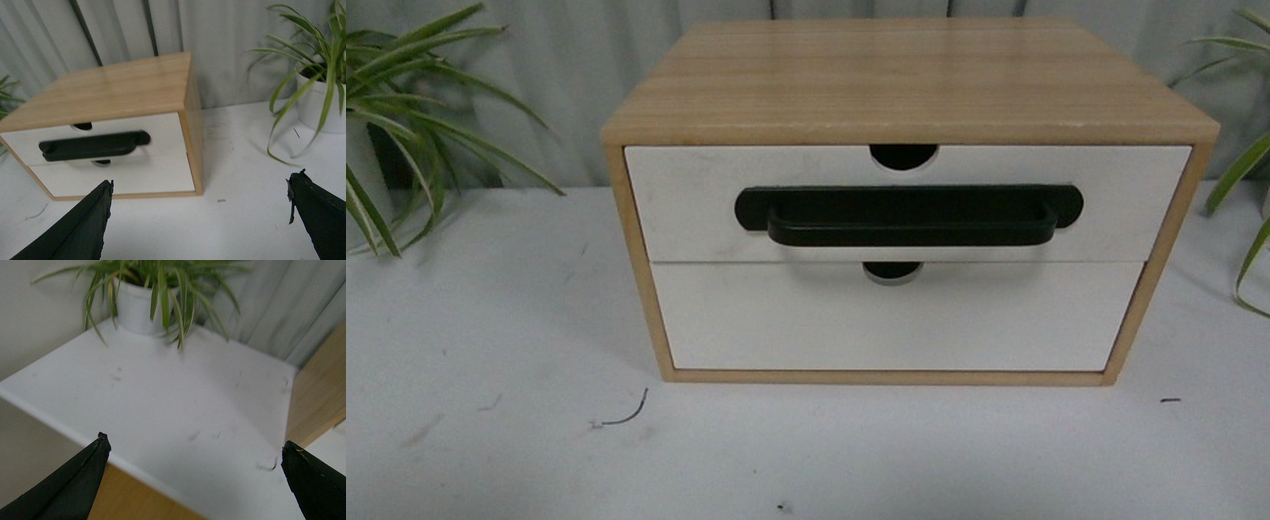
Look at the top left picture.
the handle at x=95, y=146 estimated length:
18 cm
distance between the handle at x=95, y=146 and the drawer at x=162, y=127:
11 cm
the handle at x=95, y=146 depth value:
33 cm
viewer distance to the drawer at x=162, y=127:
31 cm
